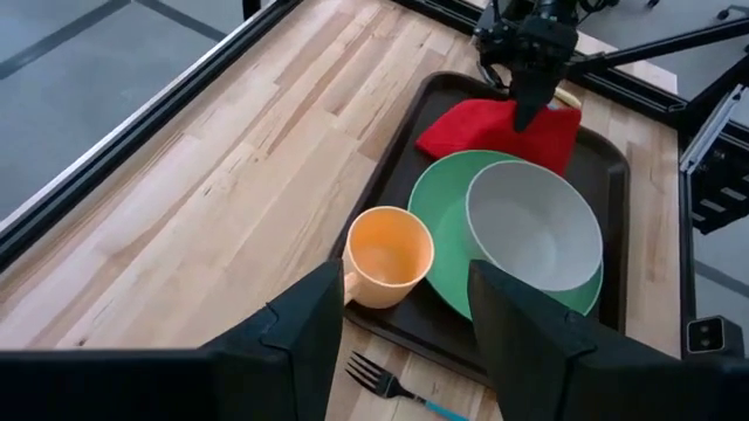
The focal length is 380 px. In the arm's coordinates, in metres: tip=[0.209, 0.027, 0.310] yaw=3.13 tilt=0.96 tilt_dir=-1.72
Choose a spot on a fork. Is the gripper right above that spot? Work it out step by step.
Fork: pixel (376, 379)
Going straight down, the gripper lands at: (324, 414)
Error right in the image ≈ 0.050 m
Error up in the image ≈ 0.034 m
Image right, in the arm's axes = (cos(yaw), sin(yaw)) = (cos(3.13), sin(3.13)) = (-1.000, 0.012)
Image up, in the arm's axes = (-sin(yaw), cos(yaw)) = (-0.012, -1.000)
Move = error right * image right + error up * image up = 0.050 * (-1.000, 0.012) + 0.034 * (-0.012, -1.000) = (-0.050, -0.033) m
Goal = tip + move = (0.209, 0.027) + (-0.050, -0.033) = (0.159, -0.006) m
Length of the move = sqrt((-0.050)^2 + (-0.033)^2) = 0.060 m
Lined up (within 0.02 m)? 0.060 >= 0.02, so no
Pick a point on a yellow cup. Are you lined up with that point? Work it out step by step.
Yellow cup: pixel (389, 255)
Going straight down, the gripper lands at: (324, 414)
Error right in the image ≈ 0.059 m
Error up in the image ≈ 0.165 m
Image right, in the arm's axes = (cos(yaw), sin(yaw)) = (cos(3.13), sin(3.13)) = (-1.000, 0.012)
Image up, in the arm's axes = (-sin(yaw), cos(yaw)) = (-0.012, -1.000)
Move = error right * image right + error up * image up = 0.059 * (-1.000, 0.012) + 0.165 * (-0.012, -1.000) = (-0.061, -0.164) m
Goal = tip + move = (0.209, 0.027) + (-0.061, -0.164) = (0.148, -0.137) m
Length of the move = sqrt((-0.061)^2 + (-0.164)^2) = 0.175 m
Lined up (within 0.02 m)? 0.175 >= 0.02, so no
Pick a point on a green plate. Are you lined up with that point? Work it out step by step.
Green plate: pixel (440, 188)
Going straight down, the gripper lands at: (324, 414)
Error right in the image ≈ 0.129 m
Error up in the image ≈ 0.267 m
Image right, in the arm's axes = (cos(yaw), sin(yaw)) = (cos(3.13), sin(3.13)) = (-1.000, 0.012)
Image up, in the arm's axes = (-sin(yaw), cos(yaw)) = (-0.012, -1.000)
Move = error right * image right + error up * image up = 0.129 * (-1.000, 0.012) + 0.267 * (-0.012, -1.000) = (-0.132, -0.265) m
Goal = tip + move = (0.209, 0.027) + (-0.132, -0.265) = (0.077, -0.238) m
Length of the move = sqrt((-0.132)^2 + (-0.265)^2) = 0.296 m
Lined up (within 0.02 m)? 0.296 >= 0.02, so no
